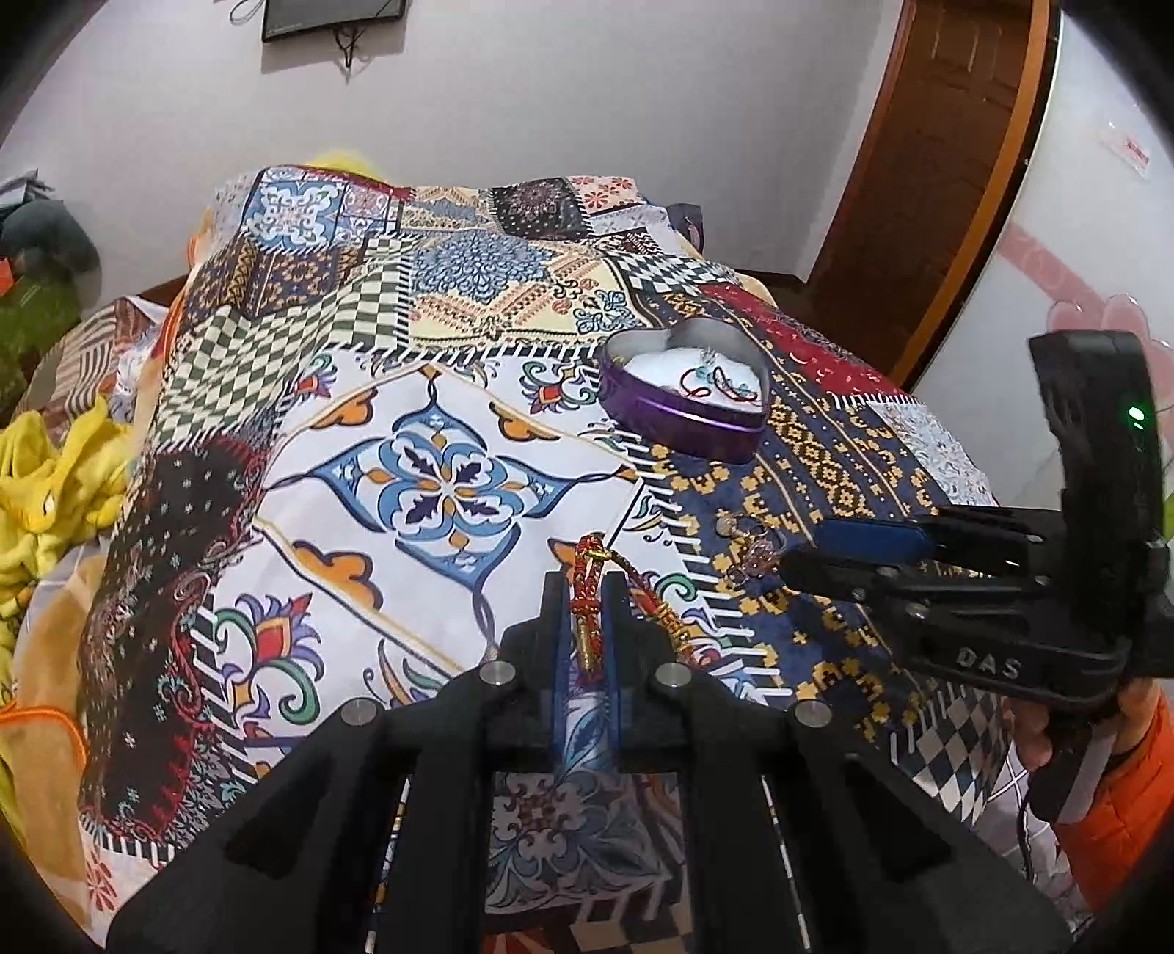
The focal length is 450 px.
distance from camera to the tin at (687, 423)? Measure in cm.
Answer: Roughly 22.7 centimeters
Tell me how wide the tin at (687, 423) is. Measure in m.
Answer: Roughly 0.095 meters
